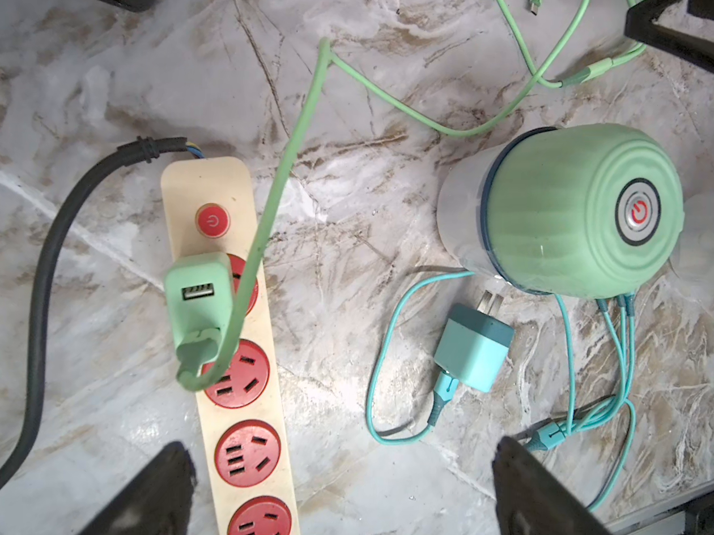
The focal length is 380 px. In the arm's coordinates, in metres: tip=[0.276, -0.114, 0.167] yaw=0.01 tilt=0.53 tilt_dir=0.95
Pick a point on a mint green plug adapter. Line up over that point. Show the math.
Mint green plug adapter: at (197, 305)
Spot straight below the gripper: (269, 325)
Offset right in the picture ≈ -0.036 m
Offset up in the picture ≈ 0.023 m
Picture right, in the arm's axes = (cos(yaw), sin(yaw)) = (cos(0.01), sin(0.01)) = (1.000, 0.010)
Picture up, in the arm's axes = (-sin(yaw), cos(yaw)) = (-0.010, 1.000)
Move = offset right × picture right + offset up × picture up = -0.036 × (1.000, 0.010) + 0.023 × (-0.010, 1.000) = (-0.036, 0.023) m
Goal = tip + move = (0.276, -0.114) + (-0.036, 0.023) = (0.240, -0.091) m
Distance to move = √((-0.036)² + 0.023²) = 0.043 m
Already lined up (within 0.02 m)? 0.043 ≥ 0.02, so no
